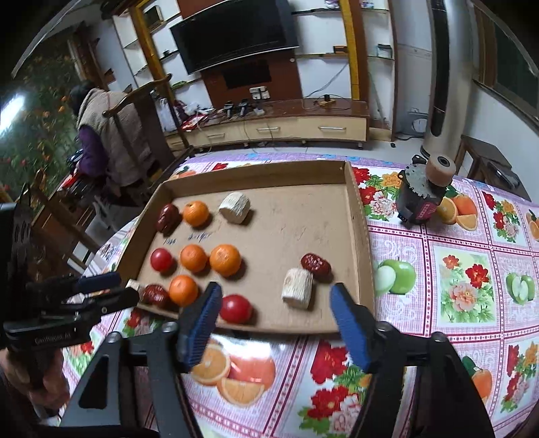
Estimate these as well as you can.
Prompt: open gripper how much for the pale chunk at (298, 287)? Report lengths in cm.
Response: 2.6 cm.

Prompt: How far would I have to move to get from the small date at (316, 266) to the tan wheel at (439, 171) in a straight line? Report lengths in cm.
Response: 16.0 cm.

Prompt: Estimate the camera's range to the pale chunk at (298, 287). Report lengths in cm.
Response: 17.3 cm.

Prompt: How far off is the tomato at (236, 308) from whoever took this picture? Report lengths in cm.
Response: 17.2 cm.

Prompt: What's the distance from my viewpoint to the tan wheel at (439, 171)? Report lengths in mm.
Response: 151 mm.

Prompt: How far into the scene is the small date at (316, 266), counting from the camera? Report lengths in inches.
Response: 7.5 in.

